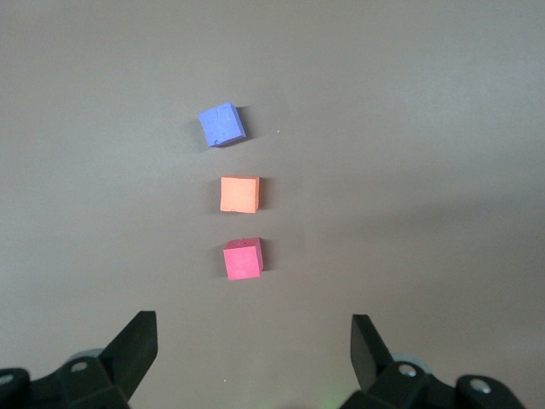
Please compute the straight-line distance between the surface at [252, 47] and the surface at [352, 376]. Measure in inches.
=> Around 26.7 in.
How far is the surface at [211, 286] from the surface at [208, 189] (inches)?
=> Around 7.8 in.
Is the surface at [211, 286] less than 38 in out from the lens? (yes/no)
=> Yes
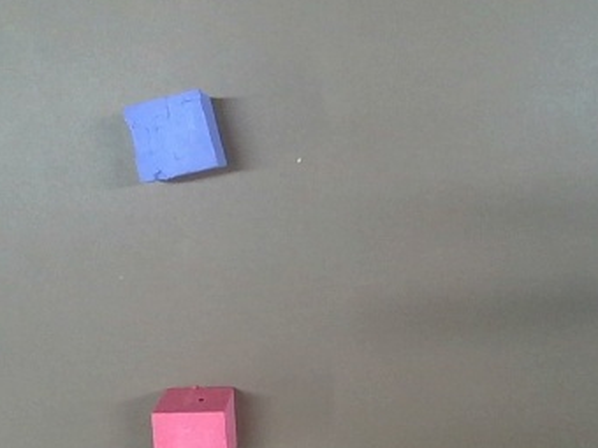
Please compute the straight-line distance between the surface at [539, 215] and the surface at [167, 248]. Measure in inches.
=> Around 12.5 in.
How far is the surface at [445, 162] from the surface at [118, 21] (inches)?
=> Around 11.6 in.
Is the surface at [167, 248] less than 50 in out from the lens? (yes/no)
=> Yes
